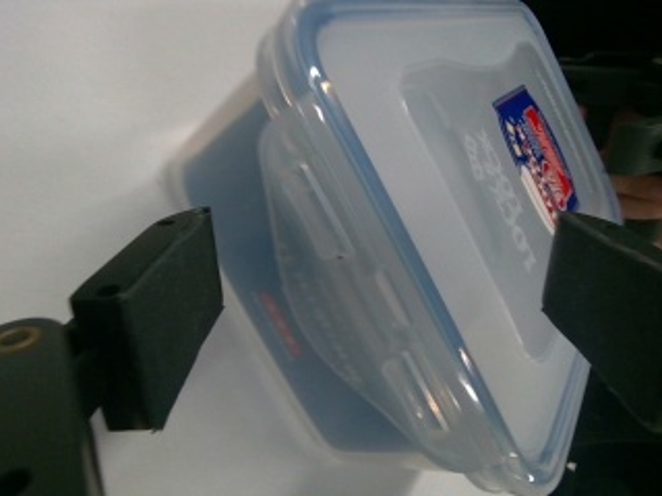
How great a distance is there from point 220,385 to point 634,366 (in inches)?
3.84

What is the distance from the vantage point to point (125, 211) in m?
0.120

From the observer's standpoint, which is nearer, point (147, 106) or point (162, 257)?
point (162, 257)

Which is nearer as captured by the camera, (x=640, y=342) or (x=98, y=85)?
(x=640, y=342)

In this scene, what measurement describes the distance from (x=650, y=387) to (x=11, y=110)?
5.78 inches

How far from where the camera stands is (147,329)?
7.6 centimetres

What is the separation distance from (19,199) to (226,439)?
0.253 feet

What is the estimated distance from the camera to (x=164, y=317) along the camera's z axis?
0.269ft

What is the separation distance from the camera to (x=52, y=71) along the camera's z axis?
11.7 centimetres

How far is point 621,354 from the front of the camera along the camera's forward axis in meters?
0.083

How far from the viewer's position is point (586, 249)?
0.092 m

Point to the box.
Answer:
(412, 207)

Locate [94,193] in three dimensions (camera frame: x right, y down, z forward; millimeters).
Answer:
(-60, -14, 117)

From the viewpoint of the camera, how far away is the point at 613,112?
0.836ft

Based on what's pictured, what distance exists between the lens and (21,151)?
0.351ft

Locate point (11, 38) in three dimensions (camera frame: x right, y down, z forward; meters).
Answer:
(-0.078, -0.051, 0.113)

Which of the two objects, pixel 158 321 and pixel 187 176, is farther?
pixel 187 176

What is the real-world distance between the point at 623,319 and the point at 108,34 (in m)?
0.149
